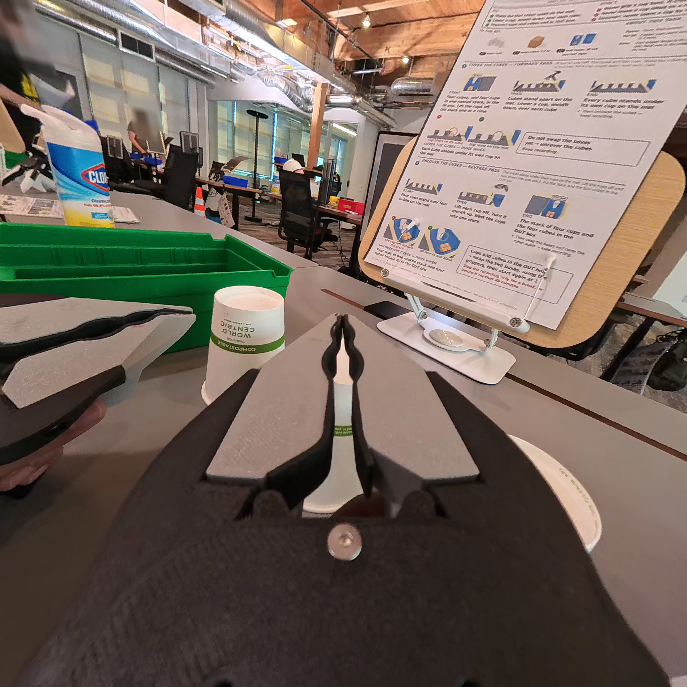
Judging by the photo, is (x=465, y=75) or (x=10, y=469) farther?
(x=465, y=75)

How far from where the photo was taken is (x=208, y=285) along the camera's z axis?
0.333 metres

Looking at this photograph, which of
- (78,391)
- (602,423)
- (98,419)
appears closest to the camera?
(78,391)

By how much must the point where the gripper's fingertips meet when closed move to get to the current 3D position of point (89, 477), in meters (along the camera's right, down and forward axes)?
(-0.182, 0.111, 0.055)

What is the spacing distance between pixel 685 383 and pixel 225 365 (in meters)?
2.432

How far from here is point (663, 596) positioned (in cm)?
20.9

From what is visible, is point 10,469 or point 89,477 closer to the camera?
point 10,469

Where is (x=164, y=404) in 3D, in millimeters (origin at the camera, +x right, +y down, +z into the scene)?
(-175, 59, 281)

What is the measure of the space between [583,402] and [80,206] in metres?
0.970

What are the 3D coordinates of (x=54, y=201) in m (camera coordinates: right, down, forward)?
(-0.954, -0.469, 0.952)

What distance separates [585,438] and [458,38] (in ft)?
20.282

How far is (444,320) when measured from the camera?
0.645 metres

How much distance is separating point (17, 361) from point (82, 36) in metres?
8.314

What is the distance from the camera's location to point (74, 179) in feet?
1.805

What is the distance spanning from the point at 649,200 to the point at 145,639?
0.488 metres

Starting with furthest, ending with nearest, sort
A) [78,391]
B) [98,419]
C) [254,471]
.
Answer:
[98,419], [78,391], [254,471]

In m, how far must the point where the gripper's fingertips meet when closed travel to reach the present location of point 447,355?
0.375

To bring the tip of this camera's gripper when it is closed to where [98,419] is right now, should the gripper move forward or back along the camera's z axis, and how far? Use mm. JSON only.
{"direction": "forward", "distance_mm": 22}

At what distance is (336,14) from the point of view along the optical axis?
4.073m

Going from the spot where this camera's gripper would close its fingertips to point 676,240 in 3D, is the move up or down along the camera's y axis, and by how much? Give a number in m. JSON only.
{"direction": "up", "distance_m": 1.642}

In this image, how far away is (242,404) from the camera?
8.2cm

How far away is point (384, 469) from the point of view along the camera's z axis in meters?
0.069

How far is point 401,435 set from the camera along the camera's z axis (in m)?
0.074

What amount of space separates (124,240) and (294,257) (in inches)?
20.38

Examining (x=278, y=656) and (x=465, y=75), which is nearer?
(x=278, y=656)

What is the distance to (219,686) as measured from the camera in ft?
0.119

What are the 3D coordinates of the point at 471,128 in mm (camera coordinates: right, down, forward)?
(181, -303, 407)
